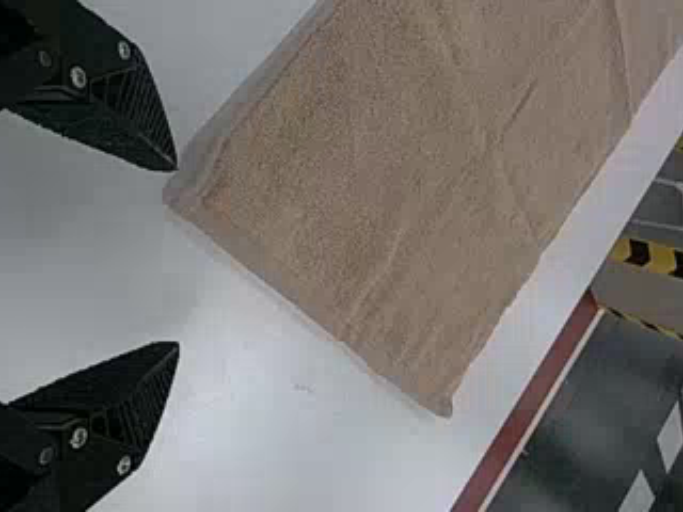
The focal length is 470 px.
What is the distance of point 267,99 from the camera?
24.1 centimetres

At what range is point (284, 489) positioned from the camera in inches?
13.38

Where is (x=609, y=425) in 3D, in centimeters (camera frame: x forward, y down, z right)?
(397.9, 148.1, 233.8)

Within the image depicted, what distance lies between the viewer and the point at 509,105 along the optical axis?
0.360m

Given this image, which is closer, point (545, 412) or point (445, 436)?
point (445, 436)

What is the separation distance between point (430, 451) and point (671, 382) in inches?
234.64

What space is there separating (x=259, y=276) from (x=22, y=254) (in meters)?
0.114

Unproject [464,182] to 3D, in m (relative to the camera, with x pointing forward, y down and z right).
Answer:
(0.355, -0.057, 0.095)

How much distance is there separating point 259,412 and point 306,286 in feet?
0.293

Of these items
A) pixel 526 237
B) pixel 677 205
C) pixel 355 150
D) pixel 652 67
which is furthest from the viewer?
pixel 677 205

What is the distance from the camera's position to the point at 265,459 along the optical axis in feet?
1.047

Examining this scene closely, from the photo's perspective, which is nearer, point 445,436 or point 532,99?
point 532,99

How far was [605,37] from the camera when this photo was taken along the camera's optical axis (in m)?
0.416

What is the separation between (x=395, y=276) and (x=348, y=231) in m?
0.061

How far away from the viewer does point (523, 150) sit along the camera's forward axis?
1.276 feet

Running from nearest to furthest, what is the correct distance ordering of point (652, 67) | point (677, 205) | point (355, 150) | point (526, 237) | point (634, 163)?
point (355, 150)
point (526, 237)
point (652, 67)
point (634, 163)
point (677, 205)

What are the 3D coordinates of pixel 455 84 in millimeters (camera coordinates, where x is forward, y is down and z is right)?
(319, -119, 79)

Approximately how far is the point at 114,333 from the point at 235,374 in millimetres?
79

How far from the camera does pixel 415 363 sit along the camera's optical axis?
0.383 meters

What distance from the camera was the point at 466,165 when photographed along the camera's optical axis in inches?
13.79

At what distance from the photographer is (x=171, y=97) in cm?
22.0

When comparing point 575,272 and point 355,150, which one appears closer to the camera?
point 355,150

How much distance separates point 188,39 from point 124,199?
3.20 inches
